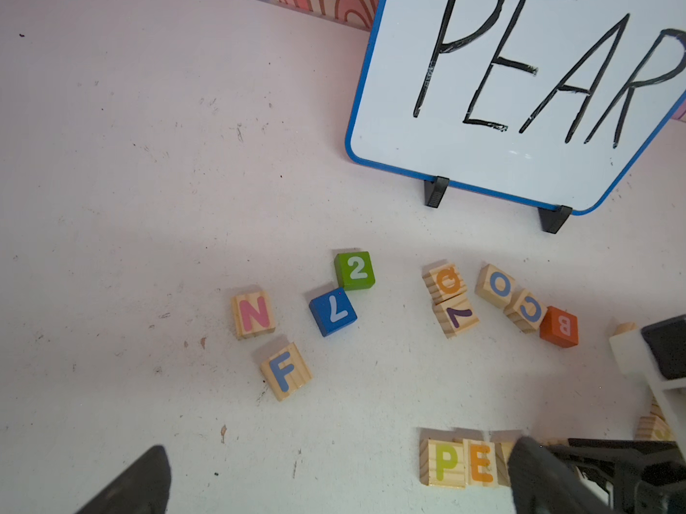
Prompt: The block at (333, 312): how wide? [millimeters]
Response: 32 mm.

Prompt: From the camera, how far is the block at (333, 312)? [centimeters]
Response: 26.6 cm.

